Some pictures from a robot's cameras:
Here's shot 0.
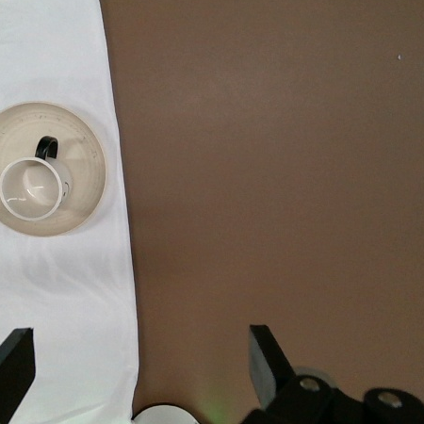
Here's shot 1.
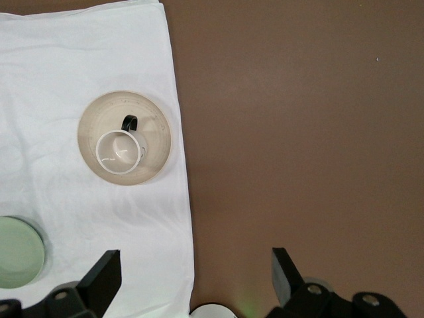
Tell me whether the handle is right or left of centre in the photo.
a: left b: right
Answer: a
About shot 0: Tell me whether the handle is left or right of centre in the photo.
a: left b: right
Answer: a
